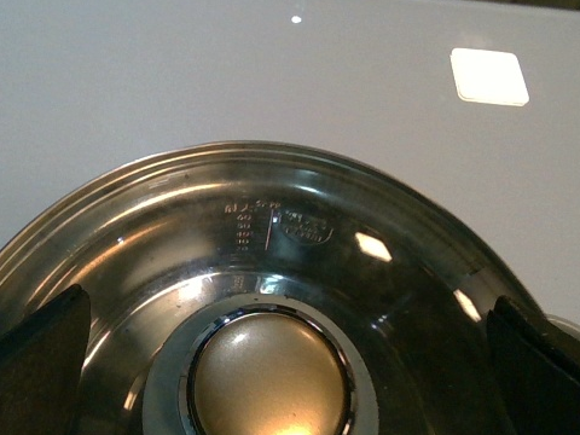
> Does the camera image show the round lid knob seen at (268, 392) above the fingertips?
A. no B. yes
A. no
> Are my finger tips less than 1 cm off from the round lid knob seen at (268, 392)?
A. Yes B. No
B. No
